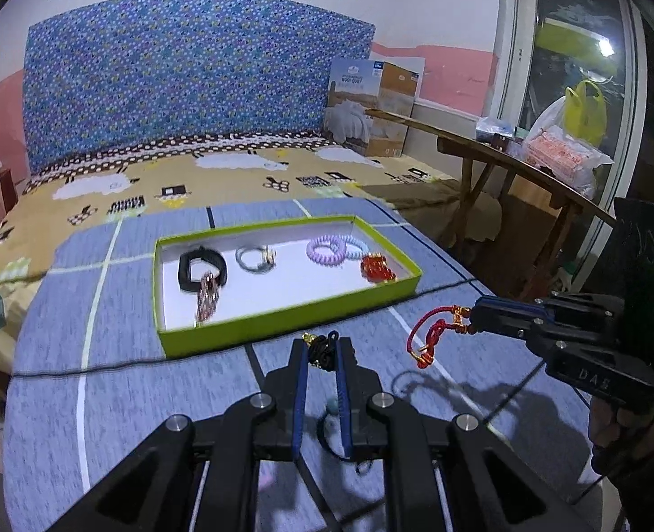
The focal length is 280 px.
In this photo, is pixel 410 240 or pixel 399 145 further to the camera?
pixel 399 145

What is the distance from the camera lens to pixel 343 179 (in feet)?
2.955

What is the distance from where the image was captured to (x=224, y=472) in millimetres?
48

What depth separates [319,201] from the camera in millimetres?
508

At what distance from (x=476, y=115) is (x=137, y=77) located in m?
1.641

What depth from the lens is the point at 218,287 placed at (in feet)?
0.901

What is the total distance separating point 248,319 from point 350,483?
0.476 ft

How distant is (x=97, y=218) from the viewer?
1.537ft

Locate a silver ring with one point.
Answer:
(257, 258)

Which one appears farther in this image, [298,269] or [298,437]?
[298,269]

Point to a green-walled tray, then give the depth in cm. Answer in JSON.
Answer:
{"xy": [279, 319], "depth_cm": 22.8}

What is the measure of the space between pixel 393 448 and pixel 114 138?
148.4 cm

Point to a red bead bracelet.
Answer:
(378, 269)

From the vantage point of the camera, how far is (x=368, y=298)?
273mm

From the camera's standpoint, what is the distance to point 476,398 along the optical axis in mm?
206

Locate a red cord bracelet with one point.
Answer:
[434,332]

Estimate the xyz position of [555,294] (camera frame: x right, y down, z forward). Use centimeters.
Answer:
(17.3, 2.0, 15.5)

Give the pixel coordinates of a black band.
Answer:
(201, 265)

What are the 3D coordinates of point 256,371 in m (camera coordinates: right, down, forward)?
(-0.056, 0.083, 0.203)

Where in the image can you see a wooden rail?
(504, 164)

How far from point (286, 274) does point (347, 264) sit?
8.2cm

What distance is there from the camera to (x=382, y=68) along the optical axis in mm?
1043

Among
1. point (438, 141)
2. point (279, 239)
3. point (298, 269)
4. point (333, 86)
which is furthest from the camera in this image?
point (333, 86)
